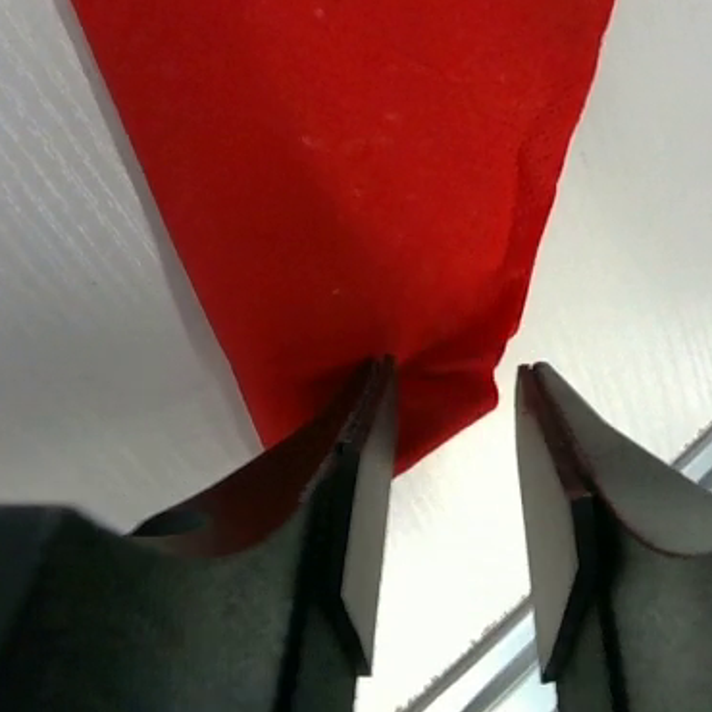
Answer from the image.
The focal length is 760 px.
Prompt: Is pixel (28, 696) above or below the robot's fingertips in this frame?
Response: below

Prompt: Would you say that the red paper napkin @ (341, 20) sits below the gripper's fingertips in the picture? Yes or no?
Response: no

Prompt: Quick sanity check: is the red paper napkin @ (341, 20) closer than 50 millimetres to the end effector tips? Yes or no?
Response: no

